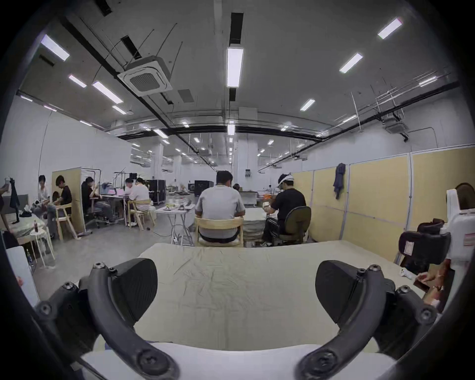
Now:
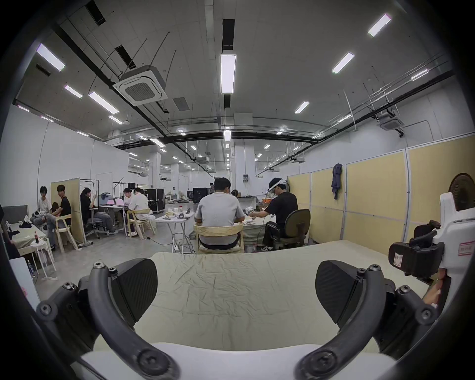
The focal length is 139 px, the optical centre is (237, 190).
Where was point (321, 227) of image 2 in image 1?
[321, 226]
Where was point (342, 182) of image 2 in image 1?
[344, 182]
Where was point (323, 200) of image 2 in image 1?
[325, 199]
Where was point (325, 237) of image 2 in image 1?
[324, 236]
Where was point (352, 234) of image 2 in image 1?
[352, 234]
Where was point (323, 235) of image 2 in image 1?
[322, 233]
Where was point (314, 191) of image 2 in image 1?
[315, 189]
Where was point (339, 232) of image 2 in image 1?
[339, 232]
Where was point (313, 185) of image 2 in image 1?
[315, 183]
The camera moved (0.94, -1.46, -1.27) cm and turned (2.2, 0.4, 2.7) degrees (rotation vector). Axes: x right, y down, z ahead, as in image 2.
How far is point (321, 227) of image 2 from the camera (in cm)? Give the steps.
In image 1: (321, 226)
Lens distortion: too large to triangulate
Depth by eye ≈ 217.4 cm
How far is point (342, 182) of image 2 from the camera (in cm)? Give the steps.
In image 1: (344, 182)
Lens distortion: too large to triangulate
Depth by eye ≈ 169.8 cm
